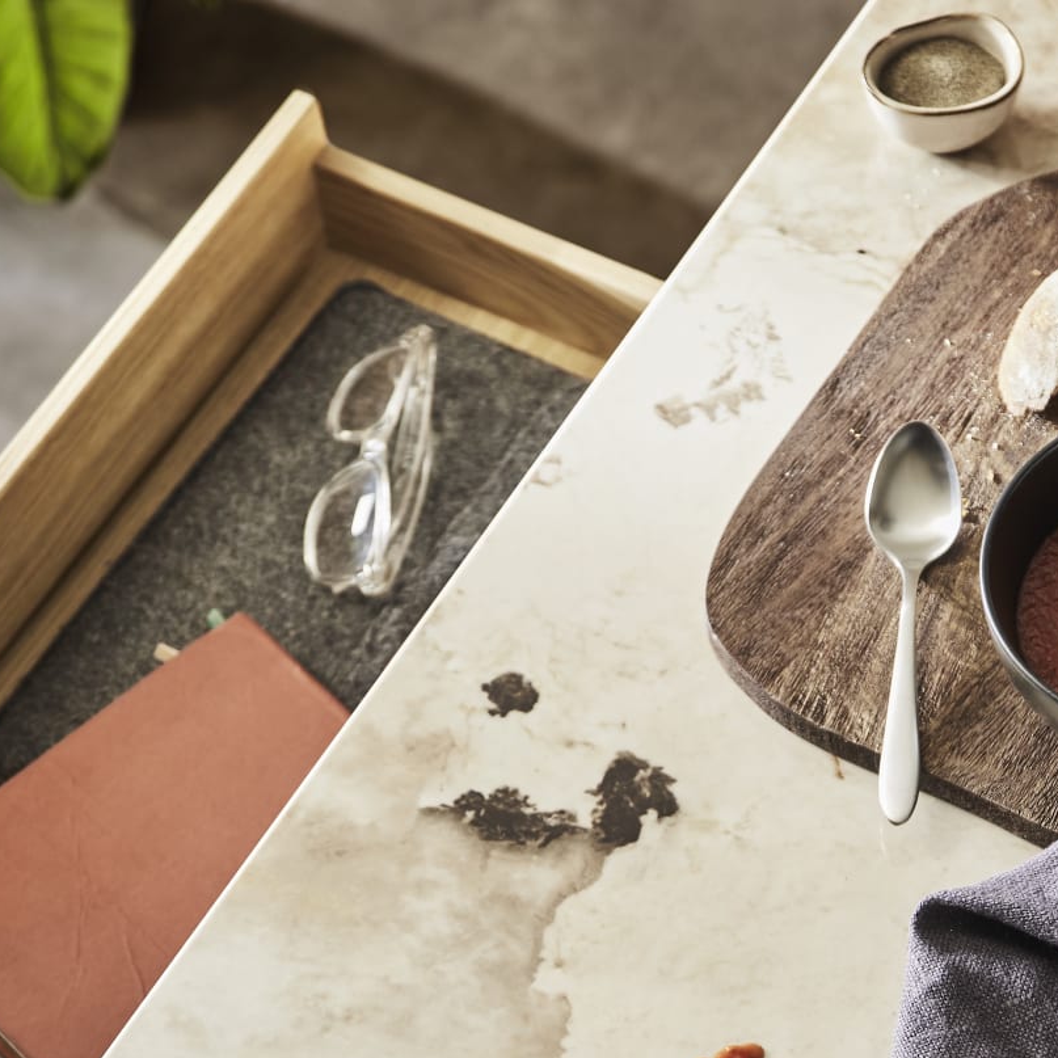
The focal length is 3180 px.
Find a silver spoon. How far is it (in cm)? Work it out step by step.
Position in the image: (911, 546)
Edges: (894, 823), (919, 420)
Size in pixels = sqrt((919 - 894)**2 + (823 - 420)**2) = 404 px
True size ~ 16.1 cm
Distance from the camera = focal length * true size / size in pixels = 3180 * 16.1 / 404 = 126.7 cm
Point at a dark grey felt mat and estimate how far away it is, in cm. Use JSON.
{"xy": [226, 576], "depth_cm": 149.0}
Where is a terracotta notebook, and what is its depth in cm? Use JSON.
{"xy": [108, 850], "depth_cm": 136.4}
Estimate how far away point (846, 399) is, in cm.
130.6
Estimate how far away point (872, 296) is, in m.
1.347
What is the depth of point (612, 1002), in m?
1.174
